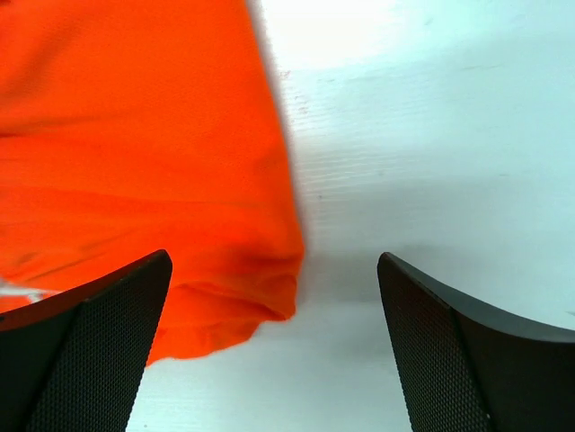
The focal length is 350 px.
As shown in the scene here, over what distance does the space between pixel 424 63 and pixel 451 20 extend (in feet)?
0.077

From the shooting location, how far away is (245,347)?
0.845 feet

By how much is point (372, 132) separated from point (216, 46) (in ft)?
0.322

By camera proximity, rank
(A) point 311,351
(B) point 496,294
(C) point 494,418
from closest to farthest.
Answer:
(C) point 494,418 → (B) point 496,294 → (A) point 311,351

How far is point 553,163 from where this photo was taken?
0.190 m

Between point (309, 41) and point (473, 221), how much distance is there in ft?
0.457

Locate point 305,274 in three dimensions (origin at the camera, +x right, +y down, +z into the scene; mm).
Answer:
(12, 35, 233)

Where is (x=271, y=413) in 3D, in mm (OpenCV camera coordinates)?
(-12, 149, 271)

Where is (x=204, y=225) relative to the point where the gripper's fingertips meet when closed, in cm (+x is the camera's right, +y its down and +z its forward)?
(-4.5, -1.4, 6.8)

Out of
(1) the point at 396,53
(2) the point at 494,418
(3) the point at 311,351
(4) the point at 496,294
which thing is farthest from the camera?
(3) the point at 311,351

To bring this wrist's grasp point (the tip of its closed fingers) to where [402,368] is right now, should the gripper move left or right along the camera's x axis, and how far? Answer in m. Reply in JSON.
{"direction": "right", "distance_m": 0.046}

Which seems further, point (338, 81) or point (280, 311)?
point (280, 311)

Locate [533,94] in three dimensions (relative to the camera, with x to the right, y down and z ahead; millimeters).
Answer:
(129, -67, 182)

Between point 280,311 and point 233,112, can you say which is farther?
point 280,311

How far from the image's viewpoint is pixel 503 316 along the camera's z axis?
0.084 meters

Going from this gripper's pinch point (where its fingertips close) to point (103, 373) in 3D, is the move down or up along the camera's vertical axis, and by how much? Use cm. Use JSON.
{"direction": "down", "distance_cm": 2.6}

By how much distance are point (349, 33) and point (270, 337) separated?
200 millimetres

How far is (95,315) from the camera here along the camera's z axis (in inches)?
3.70

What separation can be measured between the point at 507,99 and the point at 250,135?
0.458ft

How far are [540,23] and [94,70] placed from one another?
9.48 inches

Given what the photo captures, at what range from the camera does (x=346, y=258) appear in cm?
22.5

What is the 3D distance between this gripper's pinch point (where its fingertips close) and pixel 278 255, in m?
0.068

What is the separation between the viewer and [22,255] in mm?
246

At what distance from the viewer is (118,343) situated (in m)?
0.106

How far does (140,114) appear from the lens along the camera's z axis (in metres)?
0.206

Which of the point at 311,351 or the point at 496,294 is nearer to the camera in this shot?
the point at 496,294

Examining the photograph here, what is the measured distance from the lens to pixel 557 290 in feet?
0.682
